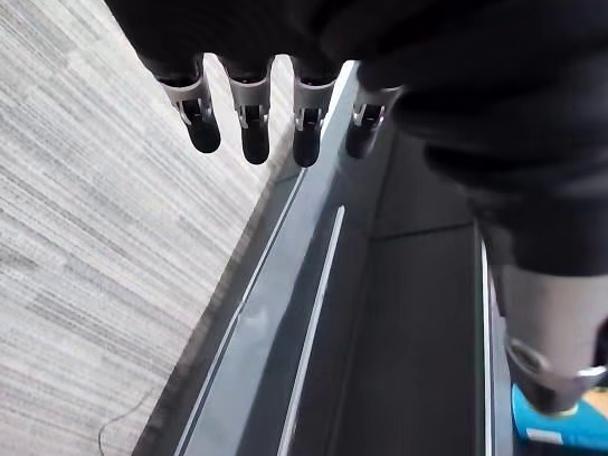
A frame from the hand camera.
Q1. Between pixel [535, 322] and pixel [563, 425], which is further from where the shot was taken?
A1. Pixel [563, 425]

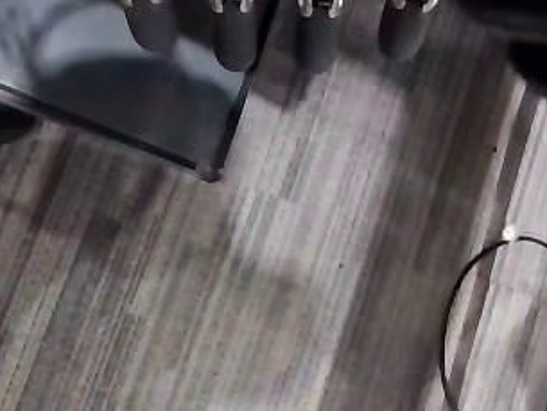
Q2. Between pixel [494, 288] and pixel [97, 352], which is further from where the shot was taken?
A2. Pixel [494, 288]

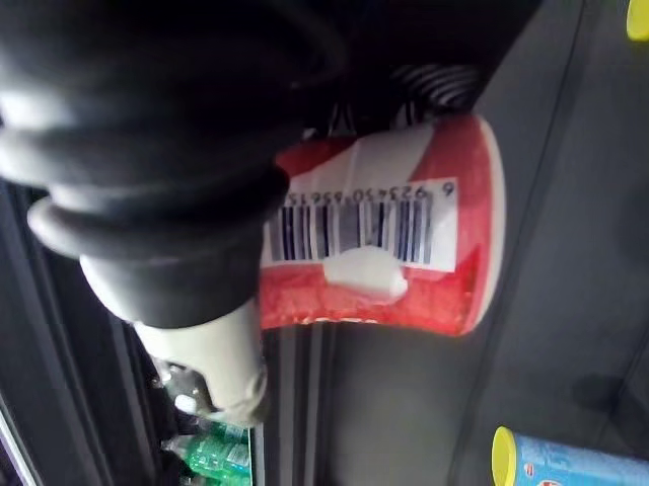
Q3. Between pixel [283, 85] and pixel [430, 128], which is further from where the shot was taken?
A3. Pixel [430, 128]

